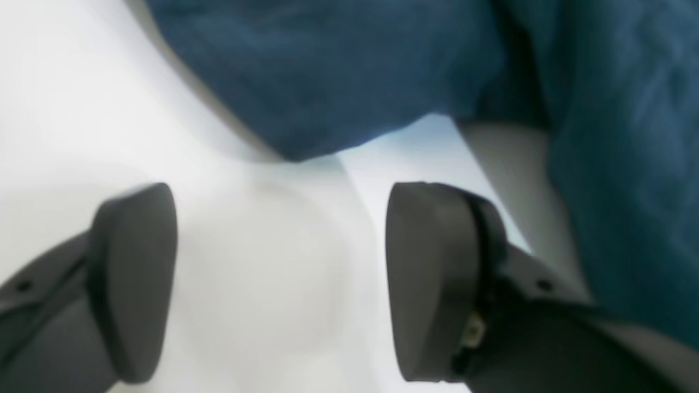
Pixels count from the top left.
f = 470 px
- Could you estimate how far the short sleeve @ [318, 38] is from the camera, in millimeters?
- About 125 mm.
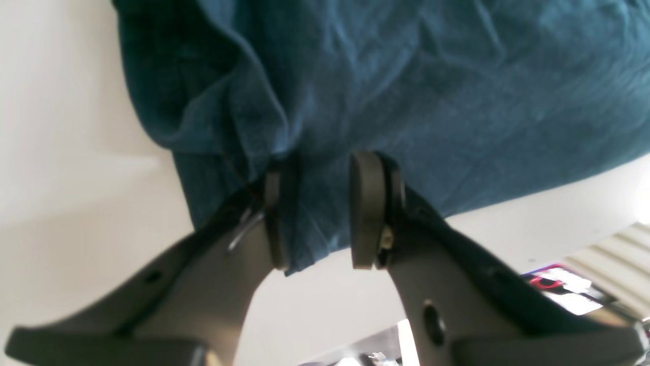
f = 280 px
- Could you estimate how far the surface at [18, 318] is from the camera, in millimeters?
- About 109 mm.
